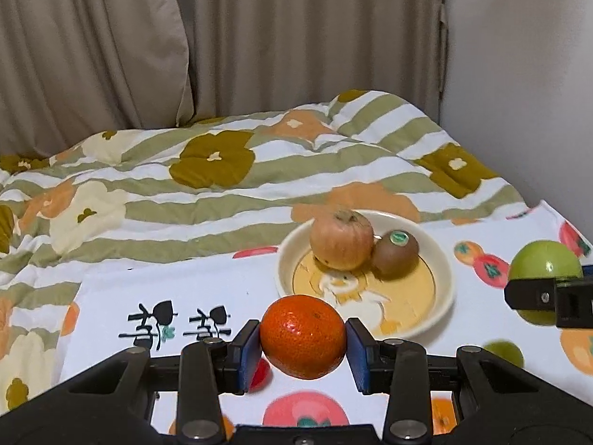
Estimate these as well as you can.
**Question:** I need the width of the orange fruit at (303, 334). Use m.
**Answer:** 0.036

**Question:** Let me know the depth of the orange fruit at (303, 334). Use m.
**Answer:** 0.132

